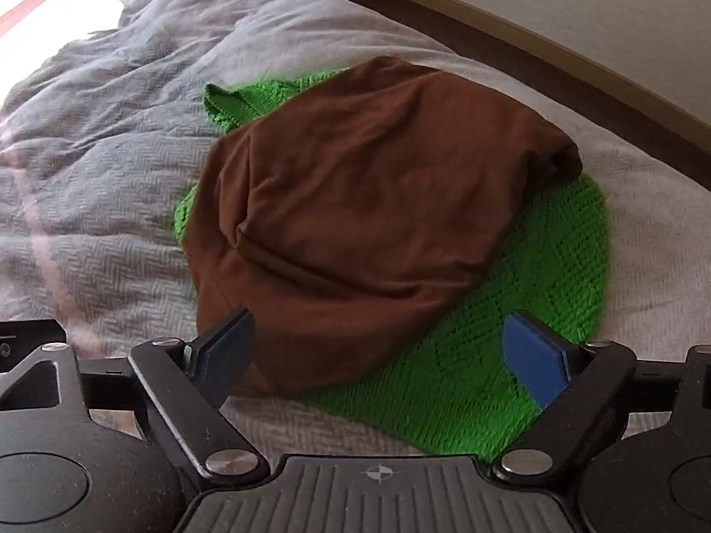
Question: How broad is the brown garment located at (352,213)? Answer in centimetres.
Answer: 33.8 centimetres

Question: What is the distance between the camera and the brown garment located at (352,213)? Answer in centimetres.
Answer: 42.4 centimetres

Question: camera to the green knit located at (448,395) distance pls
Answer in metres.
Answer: 0.334 metres

